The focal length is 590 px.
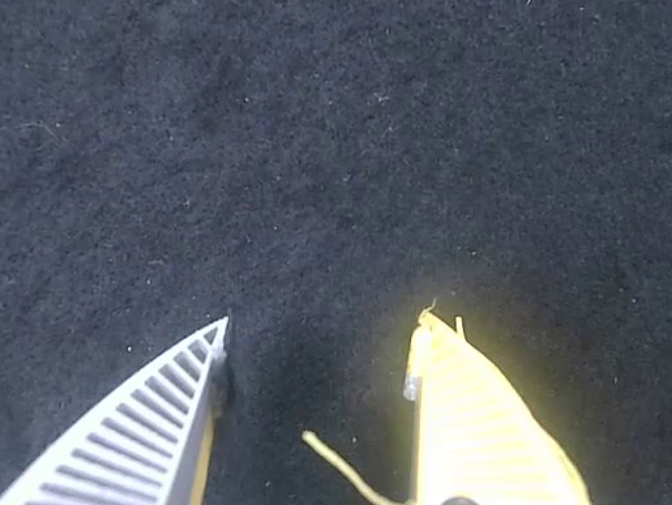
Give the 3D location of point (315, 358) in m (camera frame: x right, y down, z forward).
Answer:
(-0.005, 0.027, 0.153)

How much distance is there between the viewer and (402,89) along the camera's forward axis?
17.2cm

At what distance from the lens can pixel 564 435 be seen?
0.525ft

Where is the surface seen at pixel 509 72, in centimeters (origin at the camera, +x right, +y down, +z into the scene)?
(5.1, -5.3, 17.9)

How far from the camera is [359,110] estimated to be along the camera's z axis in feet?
0.553

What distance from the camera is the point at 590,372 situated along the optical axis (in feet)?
0.541

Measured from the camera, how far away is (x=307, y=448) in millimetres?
148

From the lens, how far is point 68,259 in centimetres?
14.8

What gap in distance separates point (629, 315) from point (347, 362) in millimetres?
81

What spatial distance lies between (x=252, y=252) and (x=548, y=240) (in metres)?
0.083

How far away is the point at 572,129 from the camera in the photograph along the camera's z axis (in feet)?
0.585

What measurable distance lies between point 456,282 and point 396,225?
0.074 feet

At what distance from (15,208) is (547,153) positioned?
146mm

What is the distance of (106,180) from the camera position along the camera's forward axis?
0.502 feet

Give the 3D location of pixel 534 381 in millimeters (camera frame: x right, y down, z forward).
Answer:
(53, 34, 162)

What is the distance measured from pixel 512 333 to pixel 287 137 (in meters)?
0.081

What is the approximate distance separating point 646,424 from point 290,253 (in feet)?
0.348

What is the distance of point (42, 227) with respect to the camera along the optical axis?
14.8 centimetres
